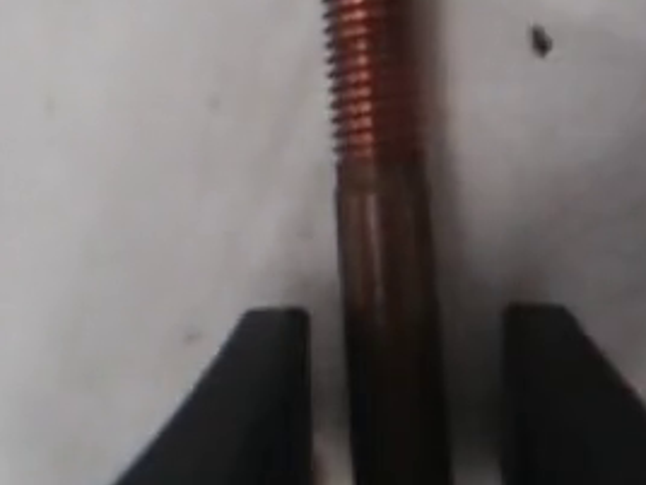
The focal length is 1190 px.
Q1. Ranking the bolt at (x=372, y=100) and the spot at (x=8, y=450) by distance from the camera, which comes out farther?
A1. the spot at (x=8, y=450)

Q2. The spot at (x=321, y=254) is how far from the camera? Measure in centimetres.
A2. 13.7 centimetres

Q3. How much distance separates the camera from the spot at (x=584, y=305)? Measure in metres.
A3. 0.131 metres

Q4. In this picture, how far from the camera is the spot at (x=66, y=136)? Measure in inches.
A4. 5.5 inches

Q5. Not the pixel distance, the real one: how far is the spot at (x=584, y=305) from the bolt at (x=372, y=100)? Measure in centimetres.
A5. 3.5 centimetres

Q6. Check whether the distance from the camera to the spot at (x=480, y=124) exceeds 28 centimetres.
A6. nope

